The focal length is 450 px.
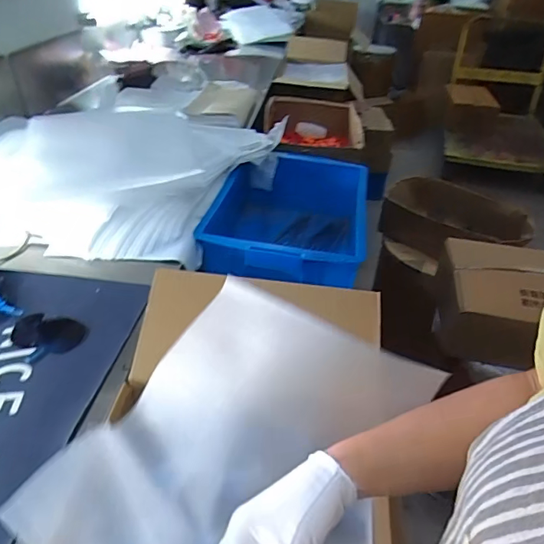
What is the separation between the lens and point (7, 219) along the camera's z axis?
30.76 inches

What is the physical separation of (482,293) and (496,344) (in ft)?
0.380

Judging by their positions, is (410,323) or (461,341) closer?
(461,341)

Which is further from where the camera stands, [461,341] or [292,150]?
[292,150]

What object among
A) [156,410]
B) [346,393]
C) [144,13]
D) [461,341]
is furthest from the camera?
[144,13]

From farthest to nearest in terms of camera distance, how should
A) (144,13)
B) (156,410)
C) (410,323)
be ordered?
(144,13) > (410,323) > (156,410)

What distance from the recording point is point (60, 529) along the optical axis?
12.87 inches

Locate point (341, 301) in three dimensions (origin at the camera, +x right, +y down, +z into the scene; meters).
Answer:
(0.092, 0.039, 0.594)

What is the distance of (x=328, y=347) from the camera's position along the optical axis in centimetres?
41.1

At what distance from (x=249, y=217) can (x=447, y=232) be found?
0.720 meters

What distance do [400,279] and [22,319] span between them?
1.094 m

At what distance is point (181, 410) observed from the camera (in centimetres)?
45.8

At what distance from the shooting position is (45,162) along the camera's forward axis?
0.832 m

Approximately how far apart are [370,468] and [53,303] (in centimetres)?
48.4

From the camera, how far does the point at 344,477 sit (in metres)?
0.356

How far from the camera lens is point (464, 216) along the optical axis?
160.0 cm

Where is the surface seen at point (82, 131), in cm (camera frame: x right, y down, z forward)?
(-37.0, -27.3, 87.2)

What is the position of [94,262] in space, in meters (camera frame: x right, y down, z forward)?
(-0.291, -0.015, 0.734)

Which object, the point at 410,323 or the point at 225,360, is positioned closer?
the point at 225,360

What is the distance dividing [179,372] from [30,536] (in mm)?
188

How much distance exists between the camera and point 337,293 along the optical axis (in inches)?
23.16

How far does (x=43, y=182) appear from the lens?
0.789 metres

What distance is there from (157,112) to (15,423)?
30.17 inches
